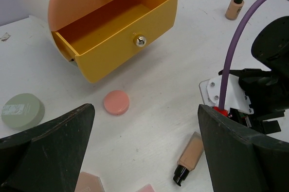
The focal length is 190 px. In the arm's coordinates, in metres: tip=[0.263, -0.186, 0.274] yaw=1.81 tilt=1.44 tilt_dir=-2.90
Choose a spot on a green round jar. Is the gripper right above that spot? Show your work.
Green round jar: pixel (22, 110)
Spot straight below the gripper: (144, 165)
Error right in the picture: about -0.257 m
Error up in the picture: about 0.097 m
Picture right, in the arm's axes = (cos(yaw), sin(yaw)) = (cos(1.81), sin(1.81)) = (-0.237, 0.972)
Picture up, in the arm's axes = (-sin(yaw), cos(yaw)) = (-0.972, -0.237)
Move = error right * picture right + error up * picture up = -0.257 * (-0.237, 0.972) + 0.097 * (-0.972, -0.237) = (-0.033, -0.273) m
Target = tip + move = (0.263, -0.186) + (-0.033, -0.273) = (0.230, -0.459) m
Distance to move = sqrt((-0.033)^2 + (-0.273)^2) = 0.275 m
Lined up (within 0.02 m)? 0.275 >= 0.02, so no
